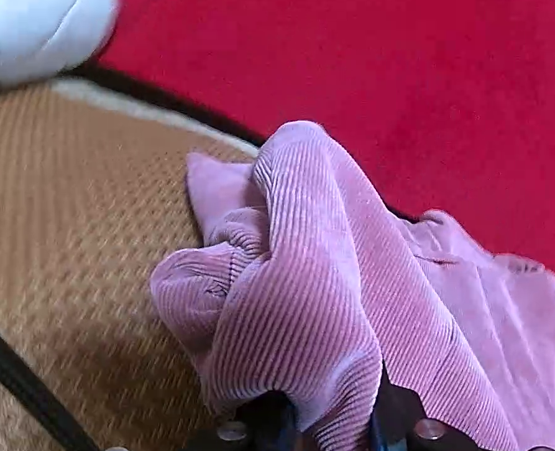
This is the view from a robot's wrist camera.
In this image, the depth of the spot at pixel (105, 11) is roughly fourteen inches.
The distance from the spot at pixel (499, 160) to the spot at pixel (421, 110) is five inches.
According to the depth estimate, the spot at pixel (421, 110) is seventeen inches from the camera.
